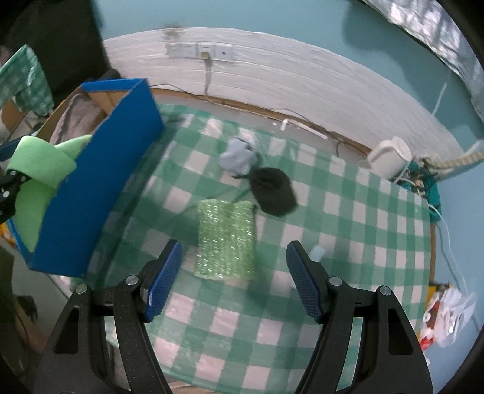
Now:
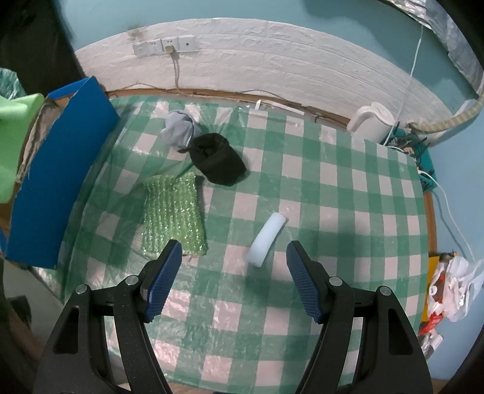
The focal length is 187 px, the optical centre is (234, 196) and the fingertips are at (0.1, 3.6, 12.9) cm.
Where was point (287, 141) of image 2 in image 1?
[330, 179]
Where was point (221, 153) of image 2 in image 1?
[283, 189]
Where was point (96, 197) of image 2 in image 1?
[143, 212]
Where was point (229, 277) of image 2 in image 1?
[274, 299]
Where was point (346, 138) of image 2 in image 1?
[376, 180]
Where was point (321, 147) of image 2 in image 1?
[356, 188]
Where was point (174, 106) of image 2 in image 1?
[229, 127]
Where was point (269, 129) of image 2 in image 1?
[316, 166]
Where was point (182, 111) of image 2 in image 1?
[241, 138]
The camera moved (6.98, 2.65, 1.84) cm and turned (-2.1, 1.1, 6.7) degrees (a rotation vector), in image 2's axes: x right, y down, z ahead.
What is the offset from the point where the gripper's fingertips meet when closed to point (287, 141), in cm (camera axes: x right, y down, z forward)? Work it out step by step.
Same point in image 1: (330, 179)
Lens distortion: too large to triangulate
Estimated depth: about 26.5 cm
Right of the camera: about 8.1 cm
Down from the camera: about -8.3 cm
Offset = (right, down, depth) - fingertips = (8.1, -8.3, 26.5) - (0.1, 3.6, 12.9) = (8.0, -11.9, 13.6) cm
Between the fingers? no
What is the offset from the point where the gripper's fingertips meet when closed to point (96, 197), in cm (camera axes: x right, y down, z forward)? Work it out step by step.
Same point in image 1: (143, 212)
Lens distortion: too large to triangulate
Estimated depth: about 21.4 cm
Right of the camera: about -19.6 cm
Down from the camera: about 0.2 cm
Offset = (right, down, depth) - fingertips = (-19.6, 0.2, 21.4) - (0.1, 3.6, 12.9) = (-19.7, -3.4, 8.5) cm
Between the fingers? no
